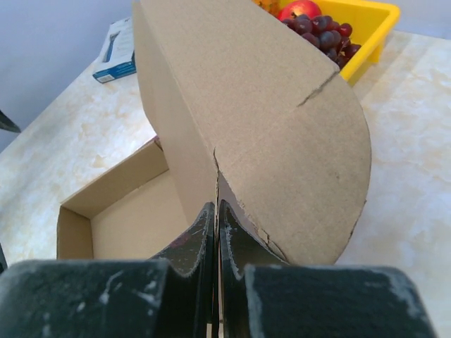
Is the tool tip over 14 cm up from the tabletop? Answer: Yes.
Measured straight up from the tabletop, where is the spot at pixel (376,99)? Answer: 0.0 cm.
